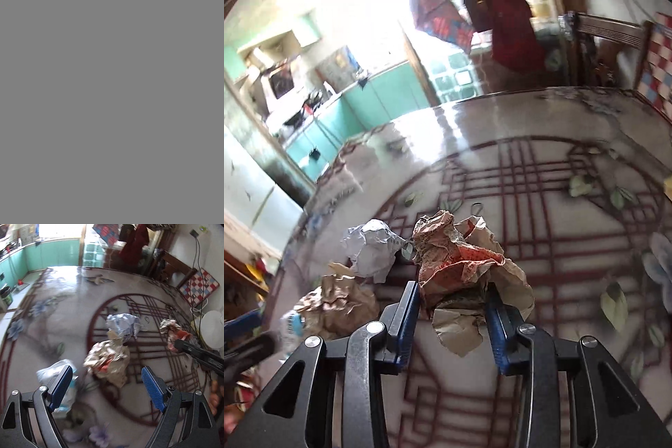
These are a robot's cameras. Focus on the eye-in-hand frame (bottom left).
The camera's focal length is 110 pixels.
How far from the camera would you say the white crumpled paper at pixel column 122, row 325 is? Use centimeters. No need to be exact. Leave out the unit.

20

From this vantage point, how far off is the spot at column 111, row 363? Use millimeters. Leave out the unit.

148

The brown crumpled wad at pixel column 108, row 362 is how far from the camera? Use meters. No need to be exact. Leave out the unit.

0.15

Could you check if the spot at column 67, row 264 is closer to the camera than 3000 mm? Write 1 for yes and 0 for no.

1

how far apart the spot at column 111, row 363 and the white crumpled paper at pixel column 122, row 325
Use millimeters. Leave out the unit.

82

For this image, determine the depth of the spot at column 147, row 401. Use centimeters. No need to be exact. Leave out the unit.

18

